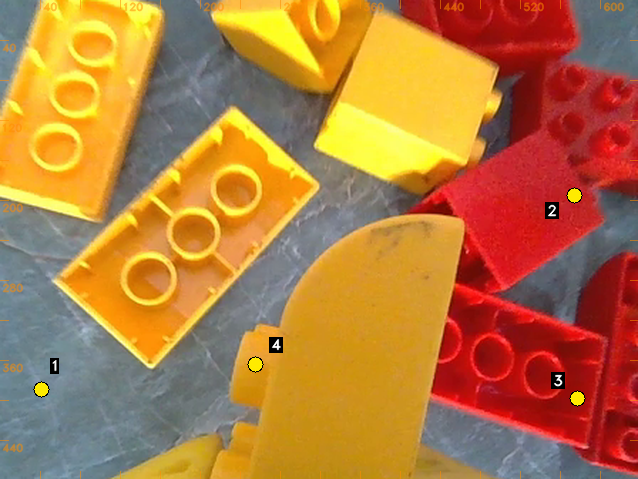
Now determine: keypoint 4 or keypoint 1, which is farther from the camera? keypoint 1
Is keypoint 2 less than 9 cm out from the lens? no
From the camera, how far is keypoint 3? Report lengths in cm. 16 cm
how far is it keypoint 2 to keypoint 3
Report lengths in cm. 6 cm
